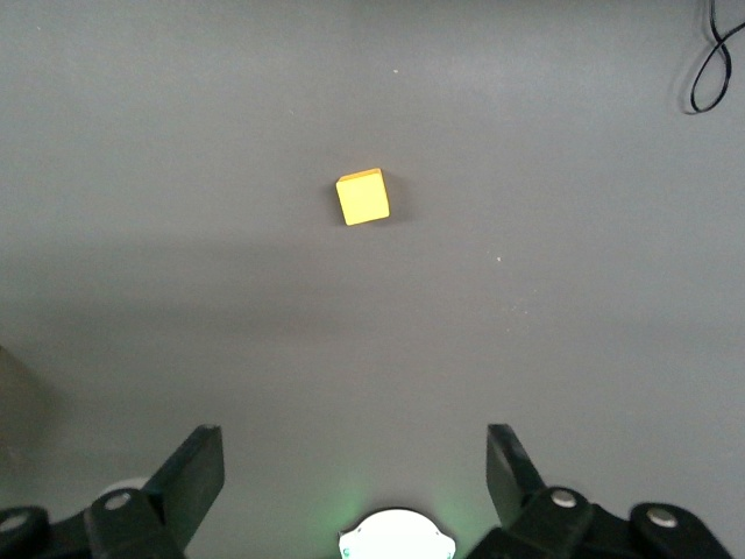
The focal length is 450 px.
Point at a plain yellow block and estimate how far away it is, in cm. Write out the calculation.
Pixel: (363, 197)
Endpoints: (340, 202), (385, 191)
Span in pixels = sqrt((385 - 340)**2 + (202 - 191)**2) = 46 px
Physical span ~ 5.2 cm
Depth = focal length * physical span / span in pixels = 450 * 5.2 / 46 = 50.9 cm
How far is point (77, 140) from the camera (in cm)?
53.5
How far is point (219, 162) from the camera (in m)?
0.542
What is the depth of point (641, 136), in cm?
52.4
